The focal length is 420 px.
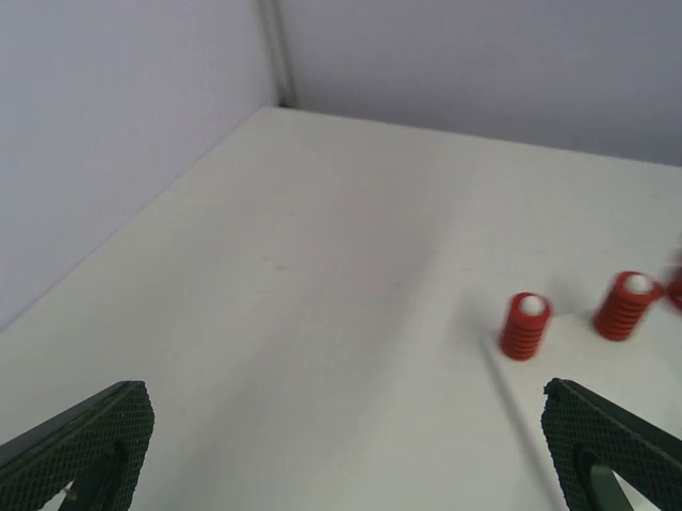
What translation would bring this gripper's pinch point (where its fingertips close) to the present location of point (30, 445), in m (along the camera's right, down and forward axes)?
(-0.049, -0.005, -0.031)

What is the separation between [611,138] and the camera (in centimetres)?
53.4

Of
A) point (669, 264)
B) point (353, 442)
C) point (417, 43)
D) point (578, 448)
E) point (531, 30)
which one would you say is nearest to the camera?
point (578, 448)

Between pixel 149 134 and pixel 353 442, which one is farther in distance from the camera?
pixel 149 134

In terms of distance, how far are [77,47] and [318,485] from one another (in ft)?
1.504

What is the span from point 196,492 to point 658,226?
1.571 ft

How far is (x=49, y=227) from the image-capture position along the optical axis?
1.420 feet

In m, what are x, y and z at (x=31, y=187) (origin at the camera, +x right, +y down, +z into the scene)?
(-0.303, -0.071, 0.407)

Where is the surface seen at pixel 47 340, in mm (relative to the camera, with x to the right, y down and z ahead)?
(-288, 79, 408)

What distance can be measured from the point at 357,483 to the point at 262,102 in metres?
0.587

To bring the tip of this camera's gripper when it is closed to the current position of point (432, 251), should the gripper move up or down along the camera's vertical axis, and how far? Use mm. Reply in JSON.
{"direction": "up", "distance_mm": 43}

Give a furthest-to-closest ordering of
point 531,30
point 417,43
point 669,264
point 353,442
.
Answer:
point 417,43
point 531,30
point 669,264
point 353,442

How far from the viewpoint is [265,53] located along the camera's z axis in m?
0.657

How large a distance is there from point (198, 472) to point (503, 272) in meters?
0.311

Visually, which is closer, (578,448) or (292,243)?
(578,448)

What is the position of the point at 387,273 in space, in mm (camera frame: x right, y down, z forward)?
(47, 13, 413)

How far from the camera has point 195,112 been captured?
0.563 metres

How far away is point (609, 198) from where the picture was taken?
17.52 inches

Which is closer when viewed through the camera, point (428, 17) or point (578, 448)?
point (578, 448)

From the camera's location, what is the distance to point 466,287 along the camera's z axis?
15.30 inches

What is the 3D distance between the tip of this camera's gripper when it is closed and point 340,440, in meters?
0.237

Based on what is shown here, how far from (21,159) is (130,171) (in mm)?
119

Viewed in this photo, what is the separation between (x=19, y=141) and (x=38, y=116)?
0.030 m

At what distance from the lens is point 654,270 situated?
376 millimetres

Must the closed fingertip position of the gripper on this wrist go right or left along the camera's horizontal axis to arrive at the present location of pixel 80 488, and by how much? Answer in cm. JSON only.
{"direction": "left", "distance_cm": 5.2}

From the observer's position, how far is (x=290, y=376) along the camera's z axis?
0.350 m

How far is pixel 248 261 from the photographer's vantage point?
1.465 feet
